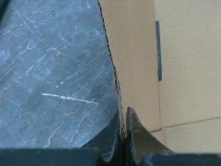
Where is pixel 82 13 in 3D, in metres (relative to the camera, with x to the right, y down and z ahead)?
(-0.036, -0.090, 0.266)

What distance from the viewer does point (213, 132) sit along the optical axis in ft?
0.704

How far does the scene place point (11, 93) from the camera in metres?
0.247

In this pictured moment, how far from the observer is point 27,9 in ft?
0.889

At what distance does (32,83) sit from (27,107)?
29 millimetres

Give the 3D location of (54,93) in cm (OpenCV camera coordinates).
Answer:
(-6.6, 1.2, 24.5)

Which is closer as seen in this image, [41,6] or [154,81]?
[154,81]

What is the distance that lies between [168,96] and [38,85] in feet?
0.500

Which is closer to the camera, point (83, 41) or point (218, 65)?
point (218, 65)

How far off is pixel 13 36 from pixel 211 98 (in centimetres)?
25.0

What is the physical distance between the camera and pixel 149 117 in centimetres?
21.7

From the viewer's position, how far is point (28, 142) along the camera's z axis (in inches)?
9.20

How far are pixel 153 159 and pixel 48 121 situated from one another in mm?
221

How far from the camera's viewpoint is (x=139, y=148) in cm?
7.8

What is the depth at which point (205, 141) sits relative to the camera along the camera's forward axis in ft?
0.701

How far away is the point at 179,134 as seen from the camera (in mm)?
217

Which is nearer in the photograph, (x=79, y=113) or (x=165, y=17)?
(x=165, y=17)
